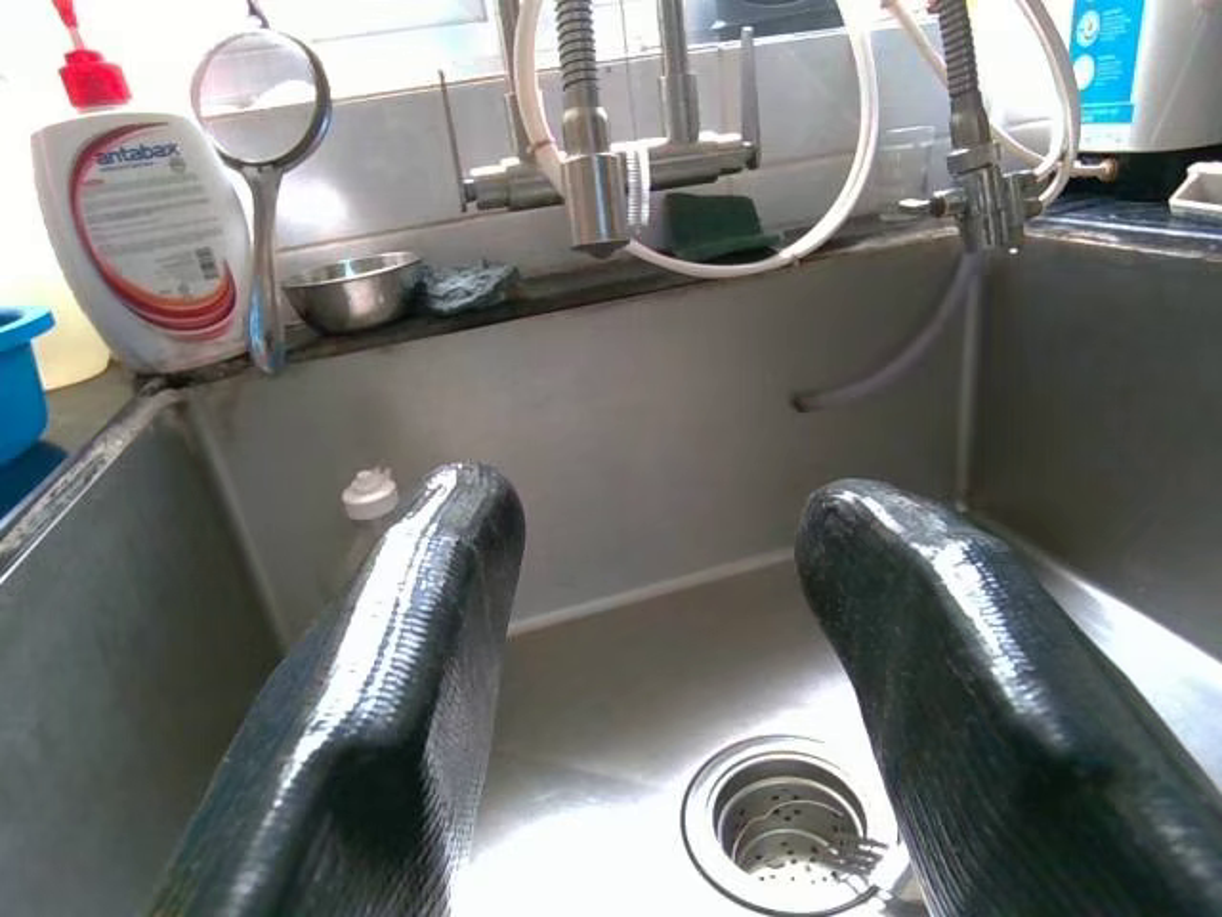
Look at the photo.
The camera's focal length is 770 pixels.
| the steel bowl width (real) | 7.7 centimetres |
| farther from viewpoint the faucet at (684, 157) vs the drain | the faucet |
